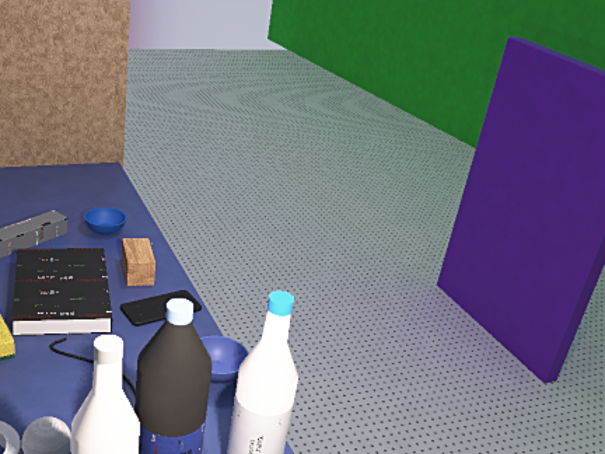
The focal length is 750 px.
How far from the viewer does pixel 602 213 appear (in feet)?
7.666

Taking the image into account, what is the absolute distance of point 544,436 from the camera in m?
2.345

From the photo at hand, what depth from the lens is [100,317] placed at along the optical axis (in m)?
1.250

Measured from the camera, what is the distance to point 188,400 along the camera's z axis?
0.839 meters

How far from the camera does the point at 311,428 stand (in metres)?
2.194

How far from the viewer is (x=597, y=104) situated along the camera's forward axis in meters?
2.331

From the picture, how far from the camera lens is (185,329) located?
82.6cm
